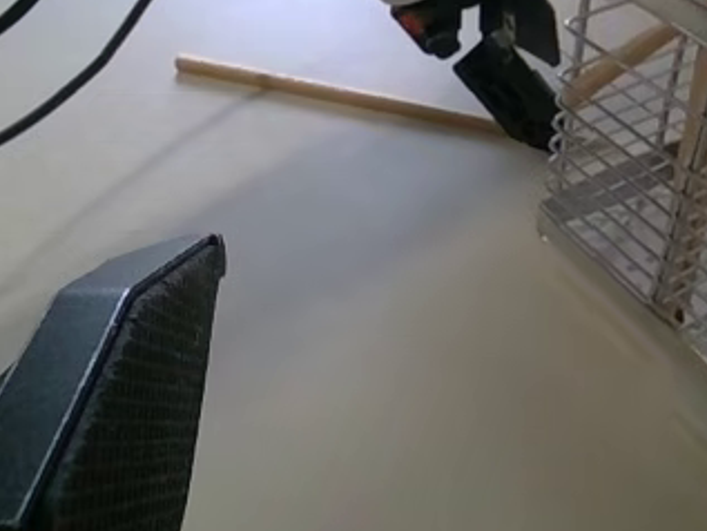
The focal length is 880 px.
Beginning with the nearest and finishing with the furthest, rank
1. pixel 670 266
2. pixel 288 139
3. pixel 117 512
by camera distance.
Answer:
1. pixel 117 512
2. pixel 670 266
3. pixel 288 139

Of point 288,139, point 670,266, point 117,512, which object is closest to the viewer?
point 117,512

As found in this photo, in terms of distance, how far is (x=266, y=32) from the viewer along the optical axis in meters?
0.486

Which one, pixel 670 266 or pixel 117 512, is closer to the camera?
pixel 117 512

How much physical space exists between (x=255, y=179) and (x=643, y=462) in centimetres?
20.5

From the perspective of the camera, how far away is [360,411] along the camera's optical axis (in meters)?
0.309

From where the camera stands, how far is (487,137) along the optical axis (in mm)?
418

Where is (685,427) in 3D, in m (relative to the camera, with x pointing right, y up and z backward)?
(0.112, -0.054, -0.299)

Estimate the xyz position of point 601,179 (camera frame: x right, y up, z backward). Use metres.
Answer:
(0.102, 0.035, -0.358)

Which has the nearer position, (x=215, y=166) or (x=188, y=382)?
(x=188, y=382)

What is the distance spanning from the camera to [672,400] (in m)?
0.307

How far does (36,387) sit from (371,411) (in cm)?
24.7

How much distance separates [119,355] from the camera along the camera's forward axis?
0.069m

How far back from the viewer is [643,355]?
0.322m

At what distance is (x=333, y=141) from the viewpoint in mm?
418

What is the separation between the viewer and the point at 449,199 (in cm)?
38.6

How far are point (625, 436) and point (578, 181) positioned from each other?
0.109 meters

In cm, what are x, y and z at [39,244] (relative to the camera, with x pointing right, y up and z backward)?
(-13.2, 0.9, -37.2)

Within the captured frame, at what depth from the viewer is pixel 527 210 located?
1.245ft

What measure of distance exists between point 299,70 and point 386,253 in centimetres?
14.5

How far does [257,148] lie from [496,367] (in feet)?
0.540

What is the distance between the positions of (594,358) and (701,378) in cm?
3.7
